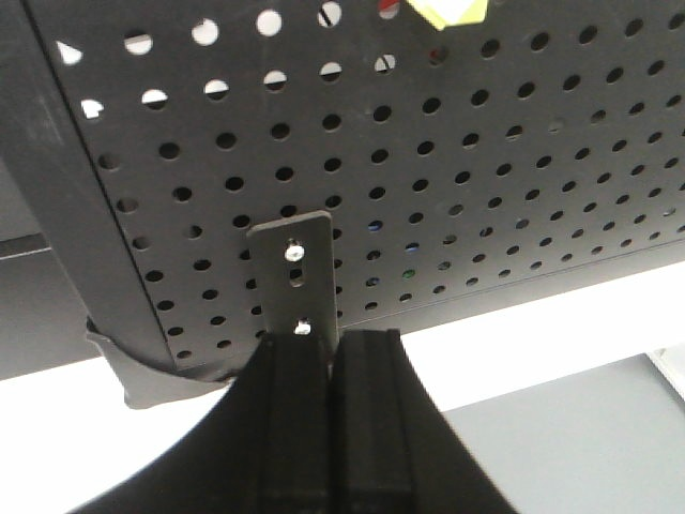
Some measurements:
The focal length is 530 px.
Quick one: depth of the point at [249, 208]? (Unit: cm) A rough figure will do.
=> about 17 cm
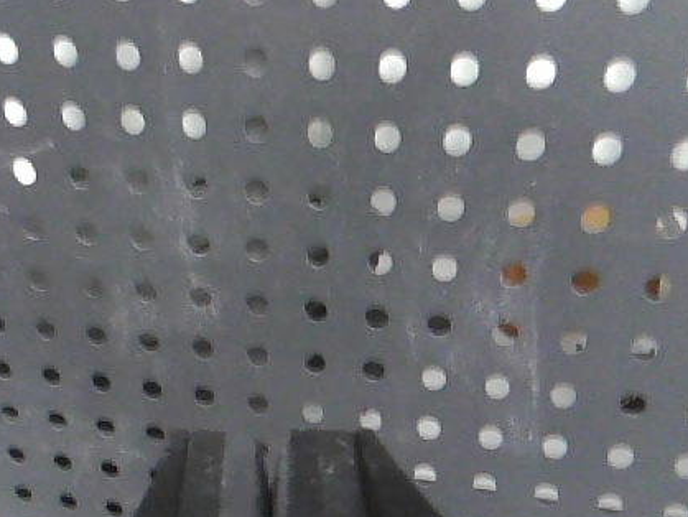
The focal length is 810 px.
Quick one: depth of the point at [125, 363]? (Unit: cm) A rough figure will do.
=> about 23 cm
